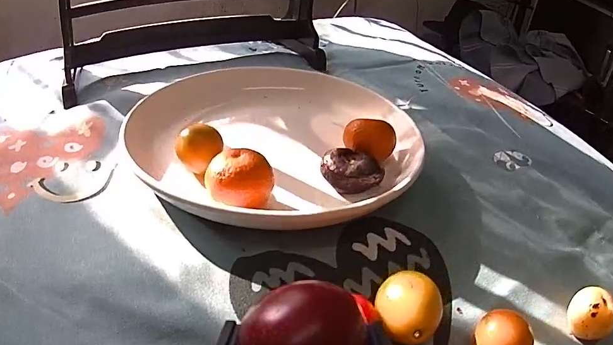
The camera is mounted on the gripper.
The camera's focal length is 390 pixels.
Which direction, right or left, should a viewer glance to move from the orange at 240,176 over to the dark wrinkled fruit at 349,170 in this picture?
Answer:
right
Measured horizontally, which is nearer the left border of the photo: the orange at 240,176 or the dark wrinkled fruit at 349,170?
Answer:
the orange
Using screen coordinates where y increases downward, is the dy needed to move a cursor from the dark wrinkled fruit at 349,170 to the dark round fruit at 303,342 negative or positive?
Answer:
positive
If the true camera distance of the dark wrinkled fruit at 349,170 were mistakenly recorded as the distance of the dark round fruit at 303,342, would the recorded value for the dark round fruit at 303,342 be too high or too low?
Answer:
too high
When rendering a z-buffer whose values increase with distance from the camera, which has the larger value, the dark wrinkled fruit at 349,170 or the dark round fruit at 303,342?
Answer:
the dark wrinkled fruit
